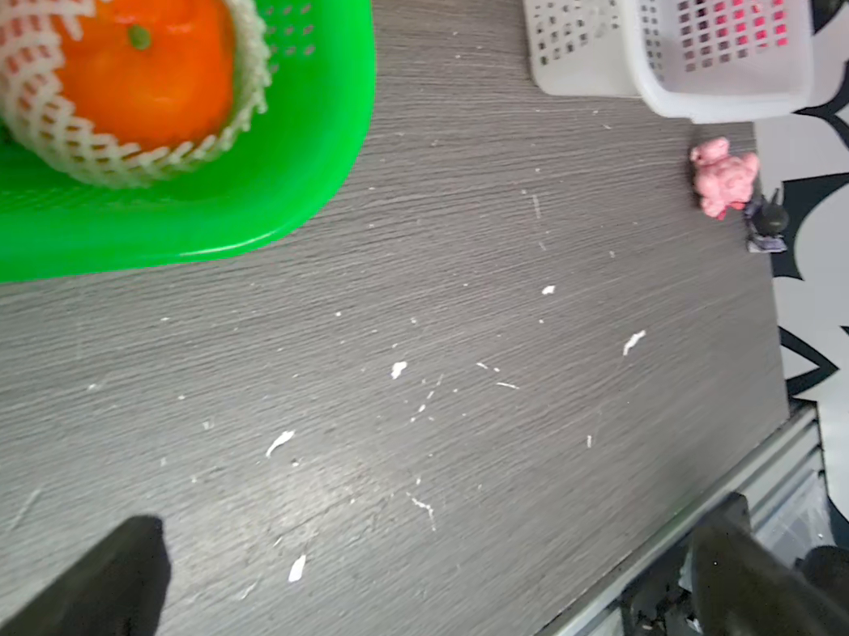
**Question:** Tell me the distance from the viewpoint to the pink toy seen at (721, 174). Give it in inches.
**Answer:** ~19.8 in

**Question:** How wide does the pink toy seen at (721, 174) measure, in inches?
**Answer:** ~2.4 in

